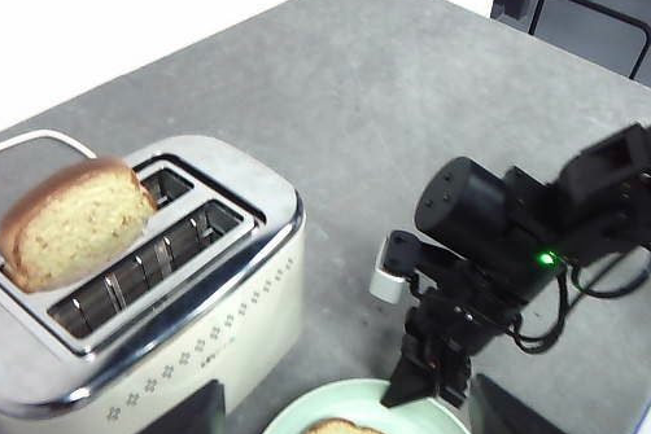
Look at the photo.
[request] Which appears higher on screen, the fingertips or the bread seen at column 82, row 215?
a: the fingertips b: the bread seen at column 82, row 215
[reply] b
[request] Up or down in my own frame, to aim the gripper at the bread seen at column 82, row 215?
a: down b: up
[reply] a
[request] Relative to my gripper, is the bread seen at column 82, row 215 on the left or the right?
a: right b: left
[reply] b
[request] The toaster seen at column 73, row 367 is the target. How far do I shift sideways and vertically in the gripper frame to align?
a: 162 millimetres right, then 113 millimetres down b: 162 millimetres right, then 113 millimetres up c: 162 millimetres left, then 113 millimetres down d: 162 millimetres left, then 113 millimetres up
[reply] c
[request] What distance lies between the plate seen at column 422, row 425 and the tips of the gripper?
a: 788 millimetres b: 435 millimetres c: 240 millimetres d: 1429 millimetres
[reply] b
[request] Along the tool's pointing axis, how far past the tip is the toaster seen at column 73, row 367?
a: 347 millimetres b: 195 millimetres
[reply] b
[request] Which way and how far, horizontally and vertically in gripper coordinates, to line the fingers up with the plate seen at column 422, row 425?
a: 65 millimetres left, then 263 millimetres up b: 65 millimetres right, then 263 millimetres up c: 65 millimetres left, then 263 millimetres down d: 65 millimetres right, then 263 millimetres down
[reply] d
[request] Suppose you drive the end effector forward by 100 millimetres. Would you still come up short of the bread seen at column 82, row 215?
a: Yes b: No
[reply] a
